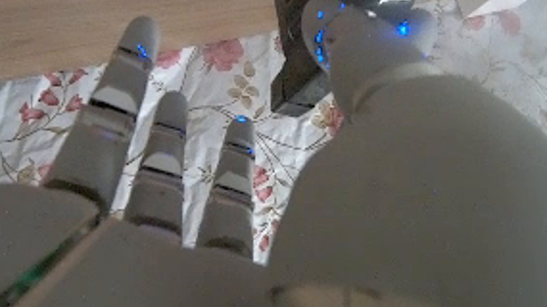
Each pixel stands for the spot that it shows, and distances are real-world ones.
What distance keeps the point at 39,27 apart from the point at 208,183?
255mm

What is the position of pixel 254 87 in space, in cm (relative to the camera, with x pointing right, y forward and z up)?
(-2.8, 63.2, 9.0)

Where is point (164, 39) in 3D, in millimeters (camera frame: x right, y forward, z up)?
(-146, 577, 142)

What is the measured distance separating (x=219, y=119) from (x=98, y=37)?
0.182m

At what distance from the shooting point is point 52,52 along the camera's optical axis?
20.32 inches

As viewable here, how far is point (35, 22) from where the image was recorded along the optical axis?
44.9cm

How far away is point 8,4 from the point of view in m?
0.409

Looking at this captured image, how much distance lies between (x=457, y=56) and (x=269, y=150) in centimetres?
40.2

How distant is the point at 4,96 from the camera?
544 millimetres

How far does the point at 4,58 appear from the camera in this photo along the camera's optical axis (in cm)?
49.5

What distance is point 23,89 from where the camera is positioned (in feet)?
1.808

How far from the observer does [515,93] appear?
0.792 metres

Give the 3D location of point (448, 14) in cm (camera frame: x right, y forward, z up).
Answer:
(32.6, 79.1, 23.9)

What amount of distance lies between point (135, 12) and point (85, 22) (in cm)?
5.4

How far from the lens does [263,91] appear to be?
0.634m

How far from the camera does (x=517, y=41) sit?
0.825 m
